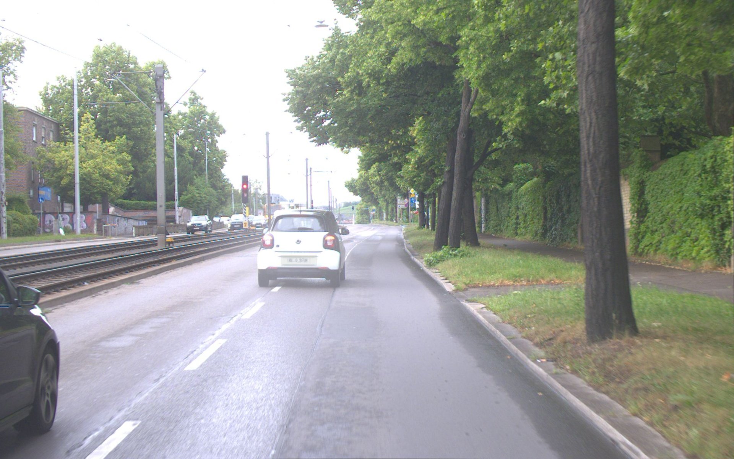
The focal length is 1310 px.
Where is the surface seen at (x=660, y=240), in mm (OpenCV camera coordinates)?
(7370, 397, 32639)

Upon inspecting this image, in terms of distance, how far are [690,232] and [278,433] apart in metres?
22.2

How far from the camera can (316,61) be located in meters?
44.7

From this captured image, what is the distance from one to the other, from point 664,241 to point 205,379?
22.4 m

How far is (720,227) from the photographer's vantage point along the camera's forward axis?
1035 inches

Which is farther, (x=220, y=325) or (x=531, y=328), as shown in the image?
(x=220, y=325)

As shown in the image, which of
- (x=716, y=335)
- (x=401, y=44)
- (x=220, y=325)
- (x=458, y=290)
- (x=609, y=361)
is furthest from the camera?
(x=401, y=44)

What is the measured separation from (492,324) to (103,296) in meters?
7.71

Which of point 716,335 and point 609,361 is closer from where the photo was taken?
point 609,361

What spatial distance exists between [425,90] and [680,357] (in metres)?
34.3

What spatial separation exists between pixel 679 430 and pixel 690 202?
22199 millimetres

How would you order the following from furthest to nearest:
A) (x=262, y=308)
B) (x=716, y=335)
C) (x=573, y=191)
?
1. (x=573, y=191)
2. (x=262, y=308)
3. (x=716, y=335)

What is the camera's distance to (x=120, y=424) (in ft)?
30.8

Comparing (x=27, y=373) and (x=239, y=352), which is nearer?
(x=27, y=373)

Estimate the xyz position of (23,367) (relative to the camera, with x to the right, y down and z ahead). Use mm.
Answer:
(-2086, 865, 8002)

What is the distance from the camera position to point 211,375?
11905mm

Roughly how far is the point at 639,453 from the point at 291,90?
123 feet

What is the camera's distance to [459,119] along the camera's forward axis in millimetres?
39740

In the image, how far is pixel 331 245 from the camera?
2491 cm

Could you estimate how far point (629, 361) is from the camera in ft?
36.2

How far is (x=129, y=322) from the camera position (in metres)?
17.6

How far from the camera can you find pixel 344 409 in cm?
1017

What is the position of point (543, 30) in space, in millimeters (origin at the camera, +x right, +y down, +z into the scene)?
(4278, -4618, 31393)
